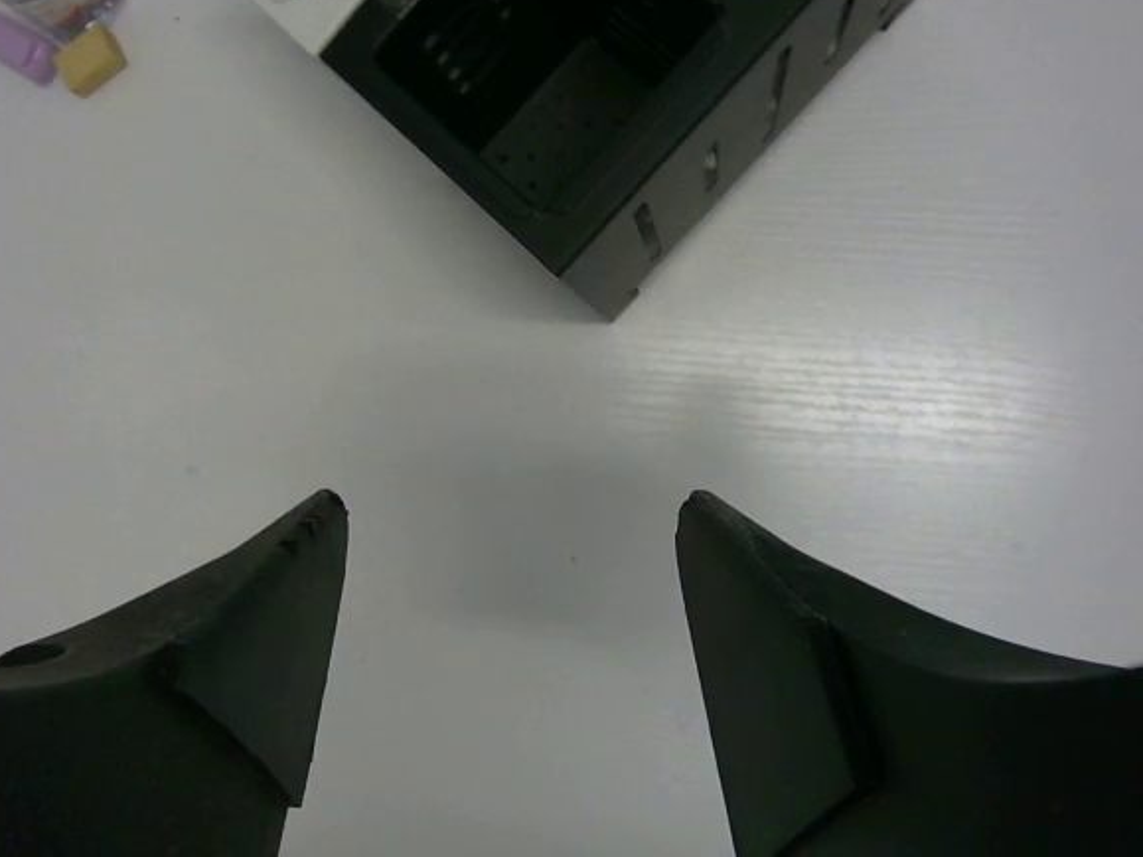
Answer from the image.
What's the physical length of the tan eraser at pixel 91,58, in mm? No need to be exact. Answer: 37 mm
